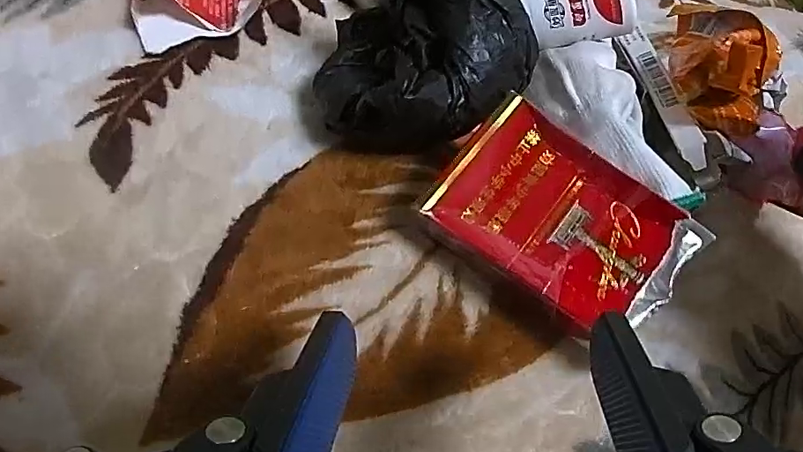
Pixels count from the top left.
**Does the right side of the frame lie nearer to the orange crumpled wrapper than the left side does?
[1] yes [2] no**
1

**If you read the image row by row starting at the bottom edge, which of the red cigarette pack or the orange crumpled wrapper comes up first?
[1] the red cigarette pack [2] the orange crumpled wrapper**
1

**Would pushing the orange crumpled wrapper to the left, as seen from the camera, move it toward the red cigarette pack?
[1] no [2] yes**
2

